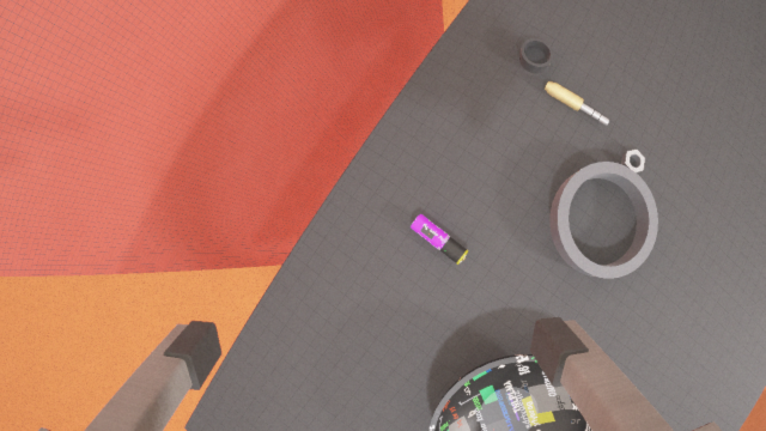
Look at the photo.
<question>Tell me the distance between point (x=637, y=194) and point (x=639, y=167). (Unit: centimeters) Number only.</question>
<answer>2.8</answer>
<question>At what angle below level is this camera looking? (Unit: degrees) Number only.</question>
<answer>78</answer>
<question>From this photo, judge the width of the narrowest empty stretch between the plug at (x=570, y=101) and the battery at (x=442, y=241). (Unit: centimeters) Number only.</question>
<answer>15.6</answer>
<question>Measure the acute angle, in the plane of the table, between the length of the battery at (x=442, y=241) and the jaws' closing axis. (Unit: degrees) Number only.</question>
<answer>39</answer>
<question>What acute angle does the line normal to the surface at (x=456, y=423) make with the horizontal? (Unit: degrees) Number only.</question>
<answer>50</answer>
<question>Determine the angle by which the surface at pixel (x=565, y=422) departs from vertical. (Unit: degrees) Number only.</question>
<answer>47</answer>
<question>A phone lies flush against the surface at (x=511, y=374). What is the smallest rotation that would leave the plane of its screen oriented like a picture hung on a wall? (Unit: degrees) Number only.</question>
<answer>52</answer>
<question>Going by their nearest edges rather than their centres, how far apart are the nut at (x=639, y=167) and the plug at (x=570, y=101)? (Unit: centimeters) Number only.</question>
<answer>3.0</answer>
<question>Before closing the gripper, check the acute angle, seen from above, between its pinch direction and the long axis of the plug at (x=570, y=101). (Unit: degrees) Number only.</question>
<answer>33</answer>
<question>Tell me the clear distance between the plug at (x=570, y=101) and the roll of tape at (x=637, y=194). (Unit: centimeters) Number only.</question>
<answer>3.9</answer>
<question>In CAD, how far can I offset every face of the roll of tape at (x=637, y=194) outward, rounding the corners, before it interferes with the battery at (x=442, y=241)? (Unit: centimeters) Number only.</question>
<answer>7.3</answer>
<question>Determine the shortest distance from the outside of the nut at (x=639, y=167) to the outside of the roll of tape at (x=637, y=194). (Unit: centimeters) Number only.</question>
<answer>0.6</answer>
